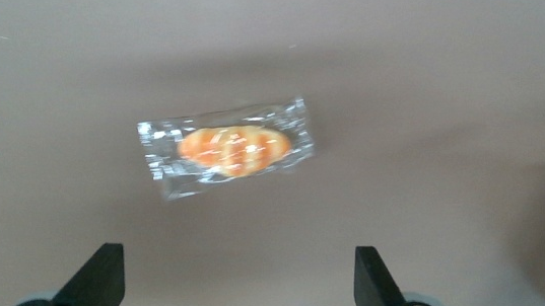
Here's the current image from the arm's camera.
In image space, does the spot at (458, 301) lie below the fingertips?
Yes.
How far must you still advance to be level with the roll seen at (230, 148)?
About 324mm.
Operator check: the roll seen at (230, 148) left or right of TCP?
Going by the photo, left.
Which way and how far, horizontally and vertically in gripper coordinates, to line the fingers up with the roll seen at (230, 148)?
It's 29mm left and 55mm down.
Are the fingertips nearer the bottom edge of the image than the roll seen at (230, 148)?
Yes.
